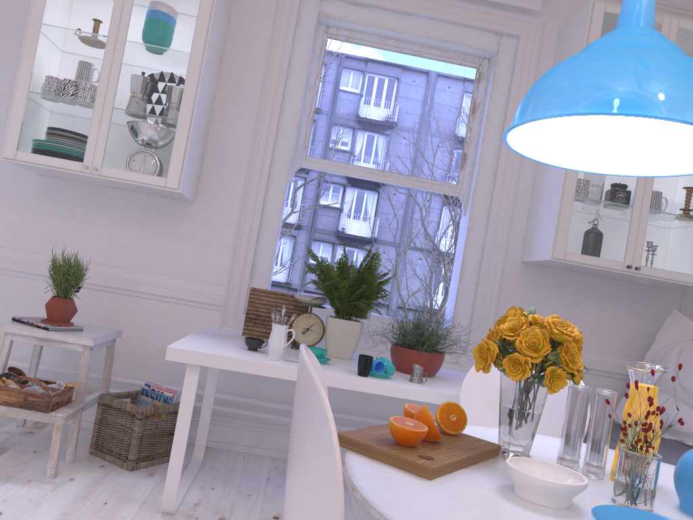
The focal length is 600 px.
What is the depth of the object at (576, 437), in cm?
136.6
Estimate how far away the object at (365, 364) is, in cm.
226.6
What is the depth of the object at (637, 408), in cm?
134.9
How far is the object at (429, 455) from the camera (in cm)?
129.7
